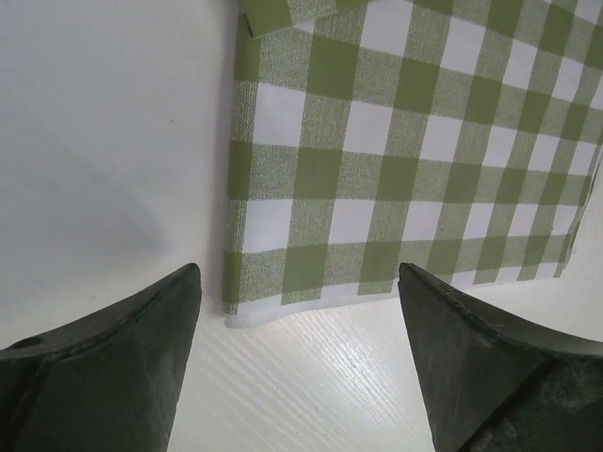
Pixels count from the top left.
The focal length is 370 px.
Prompt: Operator check: the cloth at (424, 132) left or right of TCP? Reply in plain English.
Response: Should be right.

Prompt: How far ahead of the fingertips, along the approach axis, is the cloth at (424, 132)? A rough figure will do. Reply in plain English.
Response: Estimated 0.09 m.

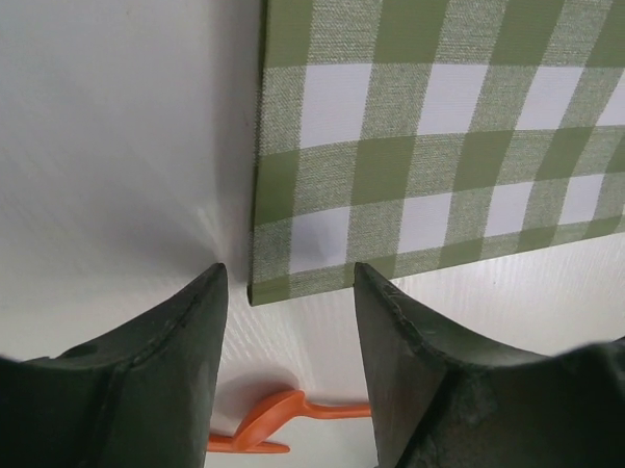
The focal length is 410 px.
Prompt: Operator check: the cloth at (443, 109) left or right of TCP? Reply in plain English.
Response: Should be right.

Prompt: How far ahead of the fingertips, along the approach axis, is the cloth? A rough figure will do. Reply in plain English.
Response: Estimated 0.04 m.

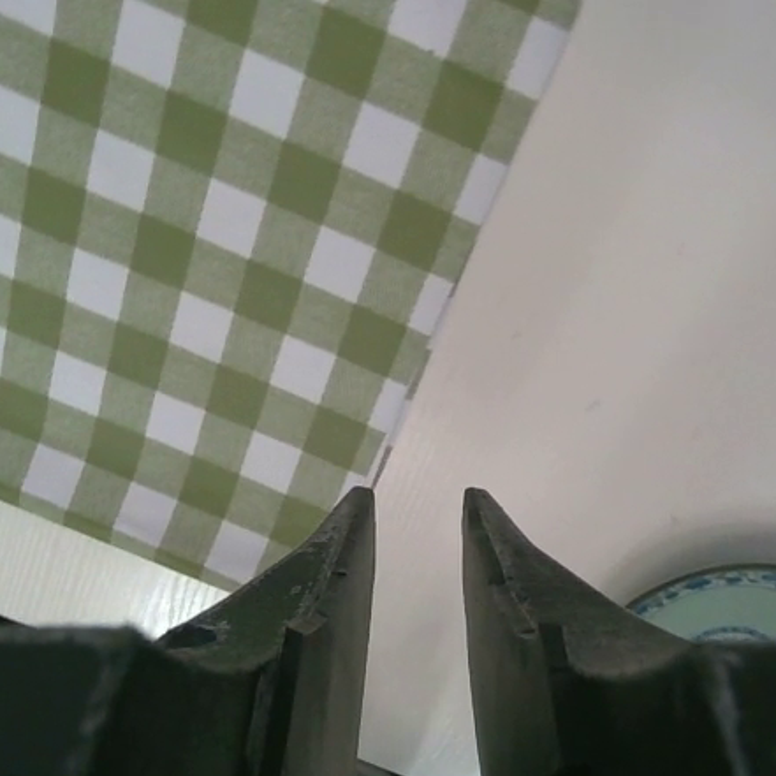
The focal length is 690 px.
Prompt: Operator check: the cloth at (166, 233) left or right of TCP? Reply in plain English.
Response: Should be left.

Prompt: How far ahead of the fingertips, along the approach axis, is the cloth at (166, 233)? A rough figure will do. Reply in plain English.
Response: Estimated 0.16 m.

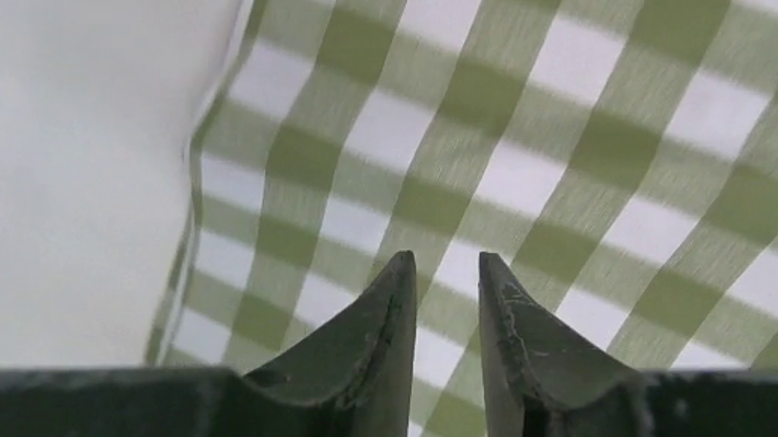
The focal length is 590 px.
Prompt: Operator check: the cloth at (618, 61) left or right of TCP? Reply in plain English.
Response: Should be right.

Prompt: How far ahead of the fingertips, along the approach axis, is the cloth? A rough figure will do. Reply in plain English.
Response: Estimated 0.08 m.

